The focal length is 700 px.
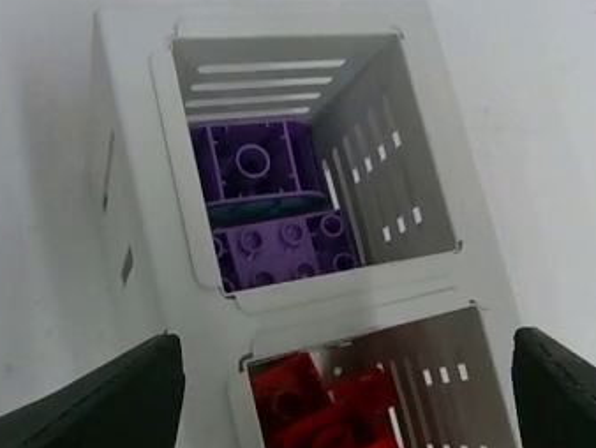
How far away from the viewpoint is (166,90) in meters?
0.198

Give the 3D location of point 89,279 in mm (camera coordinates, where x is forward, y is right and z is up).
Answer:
(304, -88, -24)

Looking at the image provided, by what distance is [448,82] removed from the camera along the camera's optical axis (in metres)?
0.228

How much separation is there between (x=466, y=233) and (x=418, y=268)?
21 millimetres

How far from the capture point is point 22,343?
11.41 inches

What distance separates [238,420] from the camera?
7.01 inches

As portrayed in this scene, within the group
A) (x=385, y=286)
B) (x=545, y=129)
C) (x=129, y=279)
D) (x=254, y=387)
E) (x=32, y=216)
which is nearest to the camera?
(x=385, y=286)

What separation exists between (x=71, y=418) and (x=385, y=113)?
16.7 centimetres

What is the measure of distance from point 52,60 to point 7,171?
0.056 m

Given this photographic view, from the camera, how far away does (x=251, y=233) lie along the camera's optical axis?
260mm

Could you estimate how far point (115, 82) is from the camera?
7.68 inches

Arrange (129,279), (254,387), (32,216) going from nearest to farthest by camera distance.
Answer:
(129,279) → (254,387) → (32,216)

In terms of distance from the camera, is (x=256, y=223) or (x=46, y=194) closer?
(x=256, y=223)

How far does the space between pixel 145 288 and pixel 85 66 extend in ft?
0.545

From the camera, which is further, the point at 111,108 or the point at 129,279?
the point at 129,279

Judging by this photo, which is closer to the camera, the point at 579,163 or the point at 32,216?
the point at 32,216

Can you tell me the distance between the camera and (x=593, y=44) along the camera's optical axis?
1.438 ft

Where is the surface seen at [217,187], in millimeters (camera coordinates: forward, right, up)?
(261, -29, 13)

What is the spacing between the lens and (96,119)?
24.1cm

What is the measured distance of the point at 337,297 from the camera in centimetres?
19.5

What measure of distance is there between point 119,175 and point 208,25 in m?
0.051

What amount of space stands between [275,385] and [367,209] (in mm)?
74

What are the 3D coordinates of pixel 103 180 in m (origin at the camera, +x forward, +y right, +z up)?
(0.252, -0.067, 0.015)
